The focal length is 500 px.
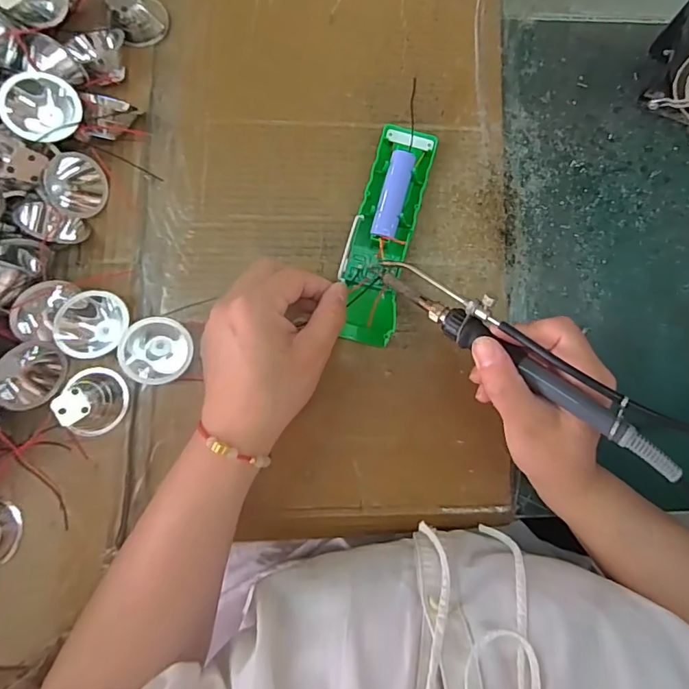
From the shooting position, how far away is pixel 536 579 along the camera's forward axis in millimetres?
286

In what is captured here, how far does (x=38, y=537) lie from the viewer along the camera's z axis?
14.10 inches

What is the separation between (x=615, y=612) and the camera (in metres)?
0.263

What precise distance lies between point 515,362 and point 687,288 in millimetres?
187

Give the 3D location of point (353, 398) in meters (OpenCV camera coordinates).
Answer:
(0.010, 0.036, 0.370)

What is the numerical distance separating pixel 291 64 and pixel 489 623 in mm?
388

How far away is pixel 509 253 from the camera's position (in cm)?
36.1

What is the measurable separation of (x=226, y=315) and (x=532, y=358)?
0.573ft

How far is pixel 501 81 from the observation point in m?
0.349

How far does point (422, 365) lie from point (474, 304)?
97 mm

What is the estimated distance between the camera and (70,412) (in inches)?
13.59

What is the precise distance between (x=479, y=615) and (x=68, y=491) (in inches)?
10.20

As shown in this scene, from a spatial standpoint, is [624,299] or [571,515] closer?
[571,515]

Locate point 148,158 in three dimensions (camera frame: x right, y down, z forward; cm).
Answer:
(-14.1, -13.9, 37.5)

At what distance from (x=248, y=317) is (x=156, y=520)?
0.114 meters

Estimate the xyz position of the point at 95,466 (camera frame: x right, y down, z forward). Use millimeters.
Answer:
(-154, 73, 363)

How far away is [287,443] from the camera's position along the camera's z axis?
0.363 metres

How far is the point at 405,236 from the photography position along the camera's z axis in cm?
34.3

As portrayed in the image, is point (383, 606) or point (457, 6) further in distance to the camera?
point (457, 6)

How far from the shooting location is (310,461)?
36.6 centimetres

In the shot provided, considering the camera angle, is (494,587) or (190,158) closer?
(494,587)
